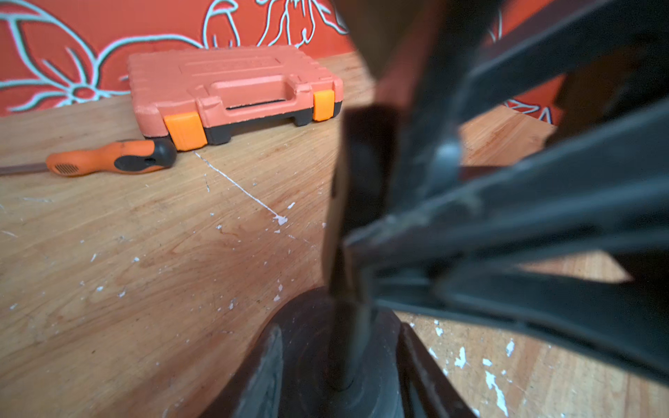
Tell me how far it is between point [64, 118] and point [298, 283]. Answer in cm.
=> roughly 39.6 centimetres
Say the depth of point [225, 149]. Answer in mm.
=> It's about 306 millimetres away.
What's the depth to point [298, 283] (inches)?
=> 7.6 inches or so.
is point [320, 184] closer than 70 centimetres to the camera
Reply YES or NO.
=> YES
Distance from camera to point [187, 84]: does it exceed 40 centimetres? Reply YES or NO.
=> NO
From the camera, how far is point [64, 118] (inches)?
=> Point [64, 118] sits about 12.4 inches away.
